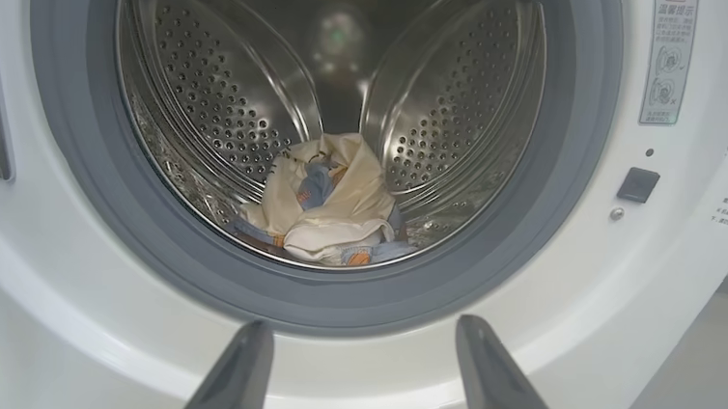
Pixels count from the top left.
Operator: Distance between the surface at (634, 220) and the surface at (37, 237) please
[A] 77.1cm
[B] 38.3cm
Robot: [B] 38.3cm
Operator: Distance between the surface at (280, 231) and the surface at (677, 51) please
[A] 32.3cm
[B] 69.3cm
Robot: [A] 32.3cm
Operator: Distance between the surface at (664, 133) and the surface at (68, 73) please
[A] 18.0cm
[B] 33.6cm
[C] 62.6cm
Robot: [B] 33.6cm
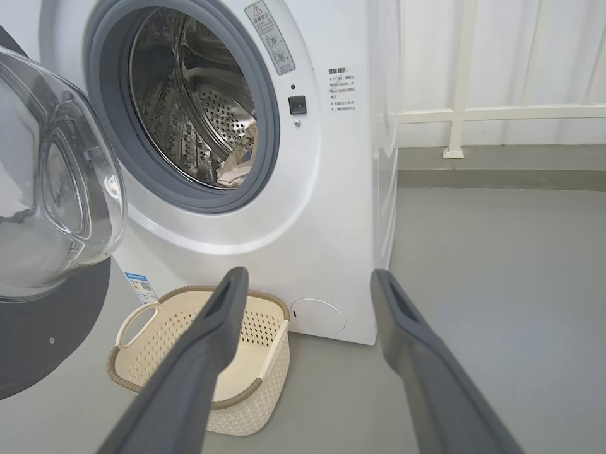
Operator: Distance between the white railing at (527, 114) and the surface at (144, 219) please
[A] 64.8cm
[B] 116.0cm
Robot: [B] 116.0cm
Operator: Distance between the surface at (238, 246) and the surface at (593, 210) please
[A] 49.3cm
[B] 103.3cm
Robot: [B] 103.3cm
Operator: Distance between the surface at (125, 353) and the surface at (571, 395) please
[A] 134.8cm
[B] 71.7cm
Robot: [B] 71.7cm
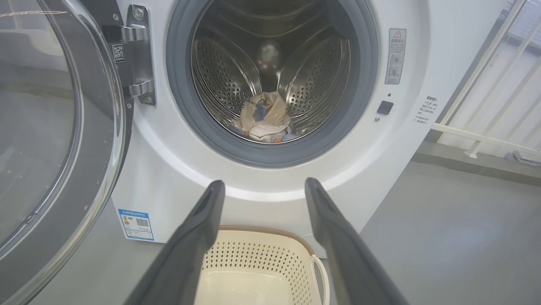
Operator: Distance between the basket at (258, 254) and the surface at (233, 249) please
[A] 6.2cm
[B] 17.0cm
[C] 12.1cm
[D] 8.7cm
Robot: [A] 6.2cm
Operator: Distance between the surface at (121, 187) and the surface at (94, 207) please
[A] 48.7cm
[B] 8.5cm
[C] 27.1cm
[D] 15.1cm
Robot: [C] 27.1cm
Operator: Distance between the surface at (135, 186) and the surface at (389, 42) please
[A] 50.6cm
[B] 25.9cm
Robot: [A] 50.6cm
